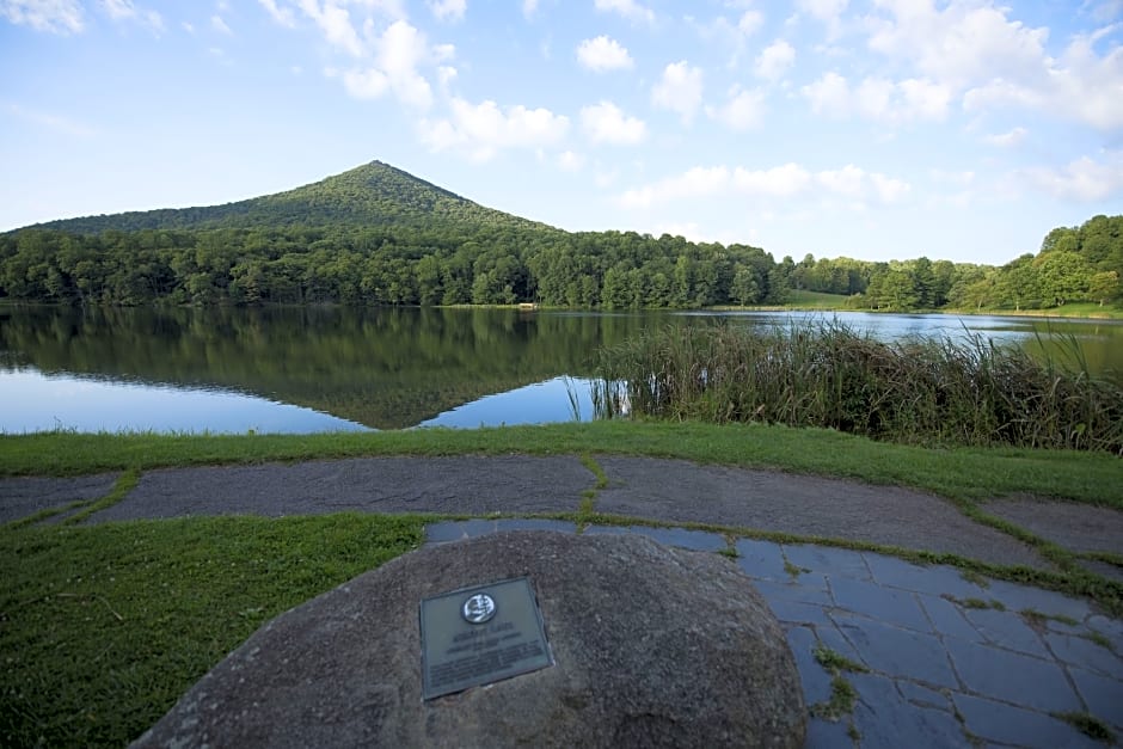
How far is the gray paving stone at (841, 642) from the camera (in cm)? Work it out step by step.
Endpoints: (816, 635), (864, 657)
Actual size ≈ 26.6 cm
Size in pixels = √((864 − 816)² + (657 − 635)²) = 53 px
Focal length ≈ 560 px
Distance from the camera = focal length × actual size ÷ size in pixels = 560 × 26.6 ÷ 53 = 281.1 cm
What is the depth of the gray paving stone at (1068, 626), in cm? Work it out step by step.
Endpoints: (1042, 624), (1090, 629)
Actual size ≈ 25.7 cm
Size in pixels = √((1090 − 1042)² + (629 − 624)²) = 48 px
Distance from the camera = focal length × actual size ÷ size in pixels = 560 × 25.7 ÷ 48 = 299.8 cm
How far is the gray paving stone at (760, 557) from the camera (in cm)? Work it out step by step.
Endpoints: (737, 560), (786, 560)
Actual size ≈ 32.4 cm
Size in pixels = 786 − 737 = 49 px
Distance from the camera = focal length × actual size ÷ size in pixels = 560 × 32.4 ÷ 49 = 370.3 cm
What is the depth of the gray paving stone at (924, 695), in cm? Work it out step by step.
Endpoints: (896, 686), (952, 704)
Actual size ≈ 25.5 cm
Size in pixels = √((952 − 896)² + (704 − 686)²) = 59 px
Distance from the camera = focal length × actual size ÷ size in pixels = 560 × 25.5 ÷ 59 = 242.0 cm
